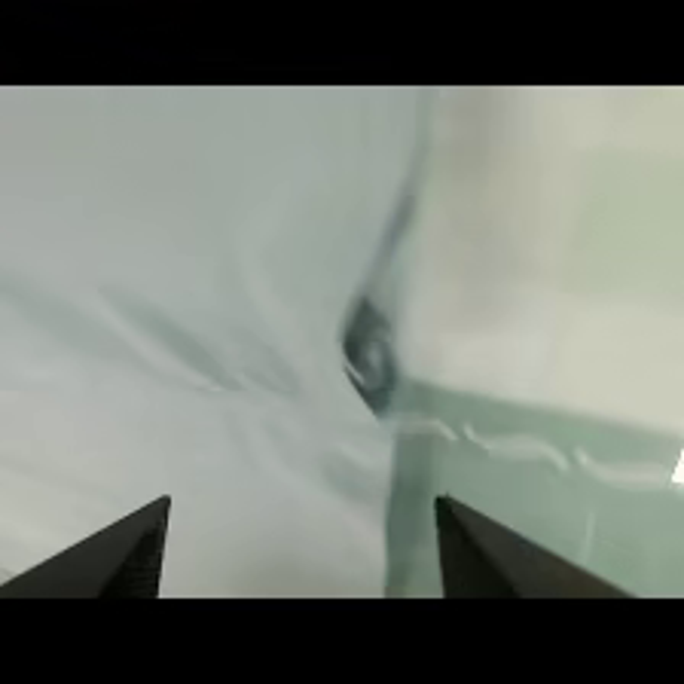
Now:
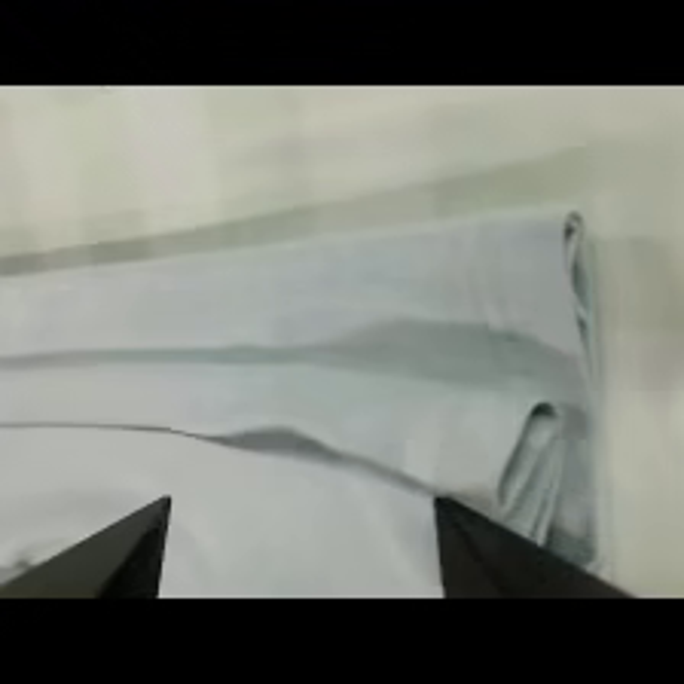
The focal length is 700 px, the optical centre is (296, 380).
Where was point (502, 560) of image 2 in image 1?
on the gripper
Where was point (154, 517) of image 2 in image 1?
on the gripper
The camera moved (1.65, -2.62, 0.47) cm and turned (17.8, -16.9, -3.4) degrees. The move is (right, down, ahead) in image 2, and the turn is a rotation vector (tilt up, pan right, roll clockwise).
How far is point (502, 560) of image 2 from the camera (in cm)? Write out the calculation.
Same point in image 1: it moves with the camera, so can't triangulate
Depth ≈ 15.2 cm
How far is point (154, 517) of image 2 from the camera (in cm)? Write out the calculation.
Same point in image 1: it moves with the camera, so can't triangulate
Depth ≈ 17.9 cm
